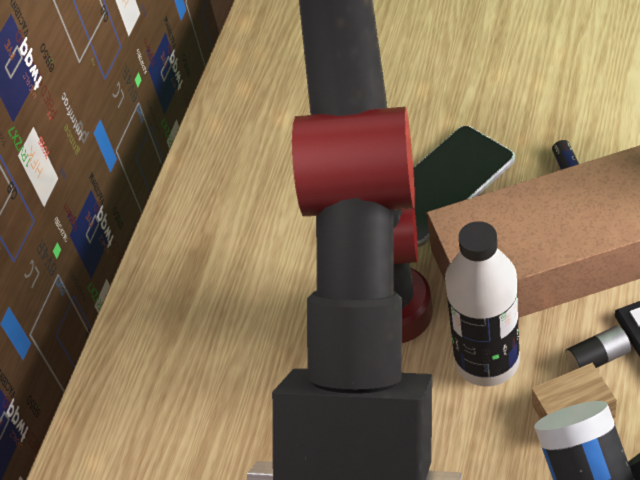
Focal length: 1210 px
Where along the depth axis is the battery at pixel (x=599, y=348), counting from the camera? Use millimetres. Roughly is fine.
1039 millimeters

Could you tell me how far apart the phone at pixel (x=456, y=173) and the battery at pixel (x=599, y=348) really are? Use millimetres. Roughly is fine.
255 millimeters

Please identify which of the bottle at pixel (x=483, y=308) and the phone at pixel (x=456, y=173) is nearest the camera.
The bottle

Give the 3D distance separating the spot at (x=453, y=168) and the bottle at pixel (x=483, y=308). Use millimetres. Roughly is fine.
275 millimeters

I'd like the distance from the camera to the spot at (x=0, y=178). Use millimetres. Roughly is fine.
1104 millimeters

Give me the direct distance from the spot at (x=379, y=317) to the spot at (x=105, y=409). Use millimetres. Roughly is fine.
544 millimeters

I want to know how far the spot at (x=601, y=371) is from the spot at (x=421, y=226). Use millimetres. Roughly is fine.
228 millimeters

